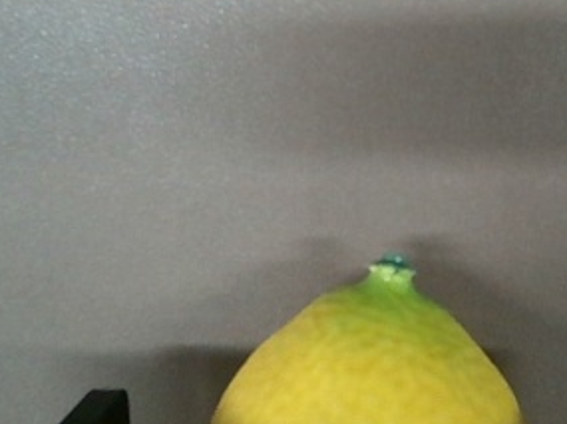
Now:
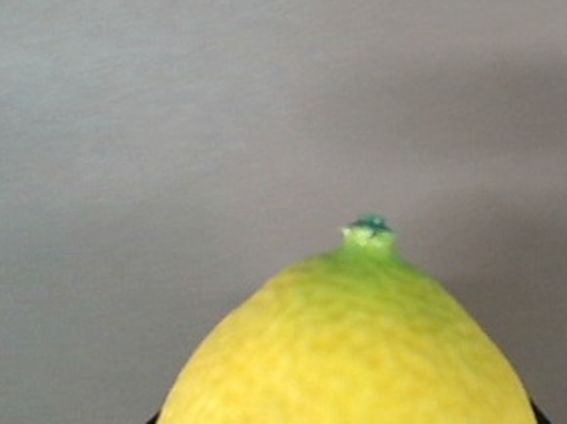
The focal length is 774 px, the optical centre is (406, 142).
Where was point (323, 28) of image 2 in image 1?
out of view
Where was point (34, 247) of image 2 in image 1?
[74, 248]
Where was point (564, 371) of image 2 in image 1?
out of view
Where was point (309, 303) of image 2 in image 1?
moved
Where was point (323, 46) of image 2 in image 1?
out of view
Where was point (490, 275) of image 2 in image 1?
out of view
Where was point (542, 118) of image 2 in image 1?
out of view
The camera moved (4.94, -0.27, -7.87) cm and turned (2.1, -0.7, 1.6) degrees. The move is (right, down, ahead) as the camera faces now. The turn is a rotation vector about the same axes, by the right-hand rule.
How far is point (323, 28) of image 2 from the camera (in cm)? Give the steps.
In image 1: out of view, so can't triangulate
Estimated depth ≈ 23.9 cm
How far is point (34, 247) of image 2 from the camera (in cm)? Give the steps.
In image 1: (74, 248)
Lens distortion: small
Without the rotation = (74, 248) rotated by (-2.1, 0.7, -1.6) degrees = (87, 286)
Parallax in x = 87 − 34 = 53 px
Pixels from centre = 87 − 406 = -319 px
Depth = (focal length × move right − pixels from centre × move ahead) ÷ parallax = (774 × 4.94 − (-319) × (-7.87)) ÷ 53 = (3823.56 − 2510.53) ÷ 53 = 1313.03 ÷ 53 = 24.8 cm
